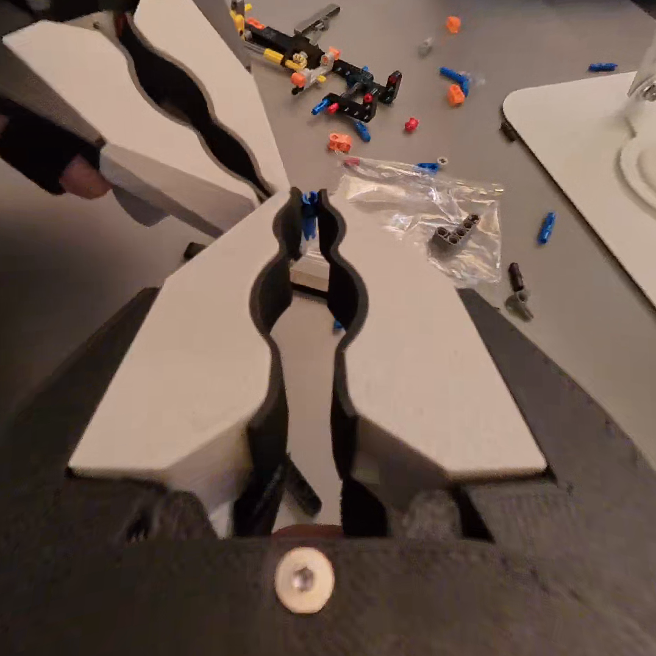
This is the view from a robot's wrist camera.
Compute the depth of the spot at pixel (200, 261) in camera coordinates. Tell me briefly. -> 9.9 cm or so.
Please report the distance between the lens and the spot at pixel (642, 303). Answer in a sentence. -> That's 28.4 cm.
What's the z-distance of the spot at pixel (461, 354) from the camera? Answer in a sentence. -> That's 8.4 cm.
How far away from the viewer does the spot at pixel (205, 464) sit? Tell me briefly. -> Estimated at 6.9 cm.
